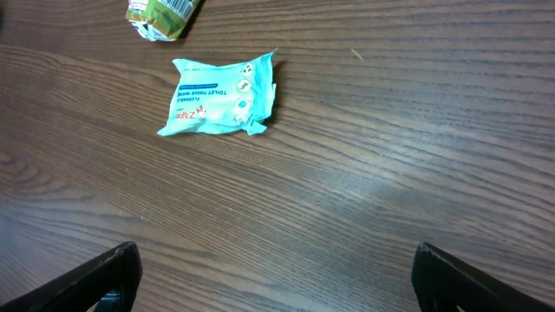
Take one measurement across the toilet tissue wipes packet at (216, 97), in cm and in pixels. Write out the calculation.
True size ≈ 6.3 cm
Endpoints: (216, 66), (217, 133)
Size in pixels = √((217 - 216)² + (133 - 66)²) = 67 px
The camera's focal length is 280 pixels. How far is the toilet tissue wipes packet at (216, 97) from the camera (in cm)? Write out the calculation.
Distance from the camera = focal length · true size / size in pixels = 280 · 6.3 / 67 = 26.3 cm
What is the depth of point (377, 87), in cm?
23.2
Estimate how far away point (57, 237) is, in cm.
35.4
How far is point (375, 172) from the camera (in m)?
0.225
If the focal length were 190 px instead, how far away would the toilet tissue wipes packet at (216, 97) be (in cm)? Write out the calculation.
Distance from the camera = focal length · true size / size in pixels = 190 · 6.3 / 67 = 17.9 cm
